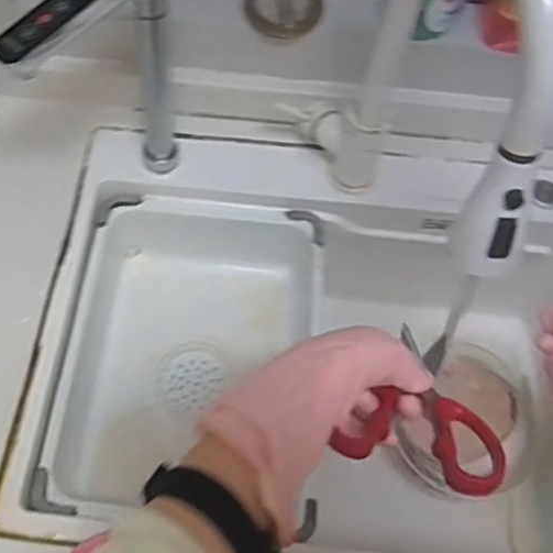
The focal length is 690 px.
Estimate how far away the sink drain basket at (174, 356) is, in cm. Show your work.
Endpoints: (114, 208), (112, 513)
Real size ≈ 32.6 cm
Size in pixels = √((114 - 112)² + (513 - 208)²) = 305 px
Depth = focal length · real size / size in pixels = 690 · 32.6 / 305 = 73.8 cm
